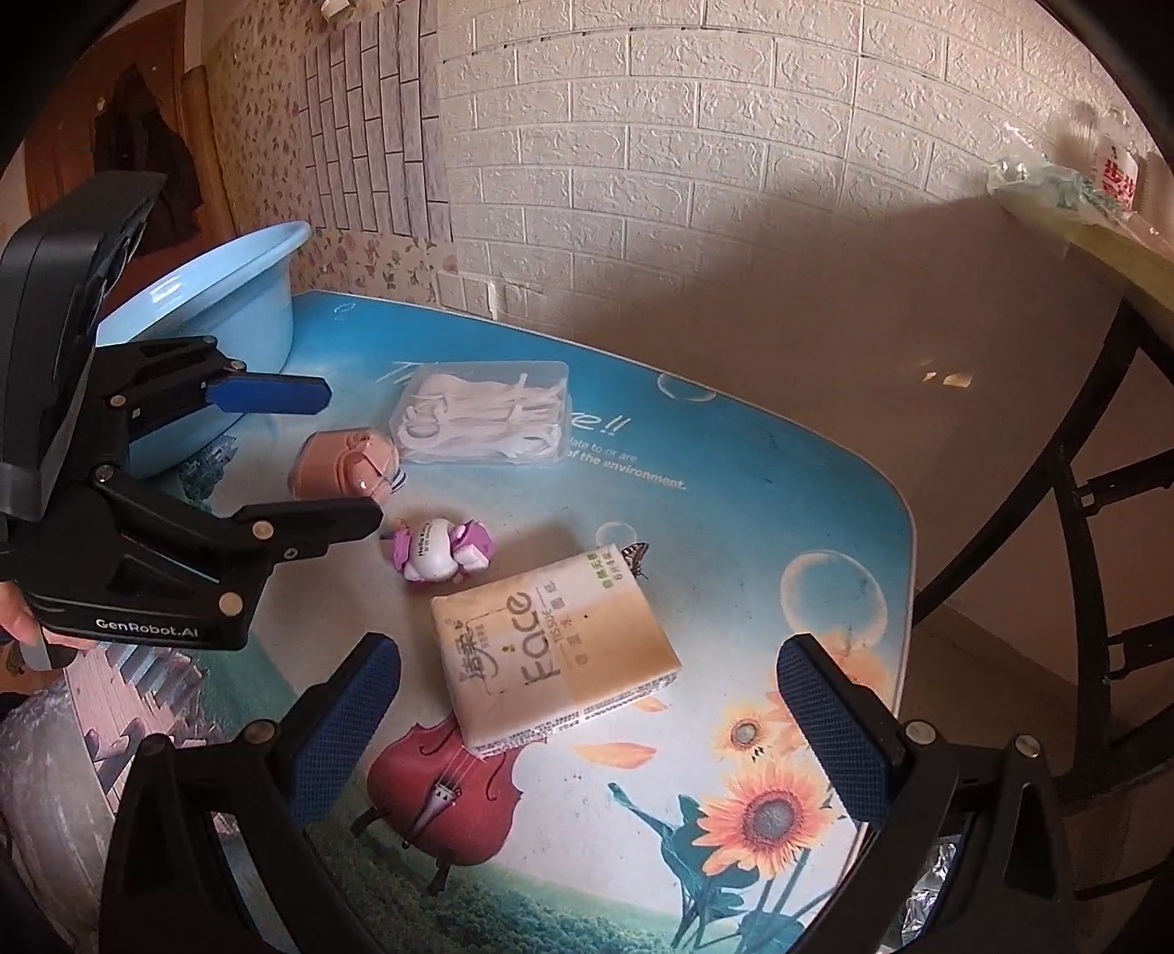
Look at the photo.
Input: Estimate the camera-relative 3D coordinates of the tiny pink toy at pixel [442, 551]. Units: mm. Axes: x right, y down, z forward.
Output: (-50, 16, 147)
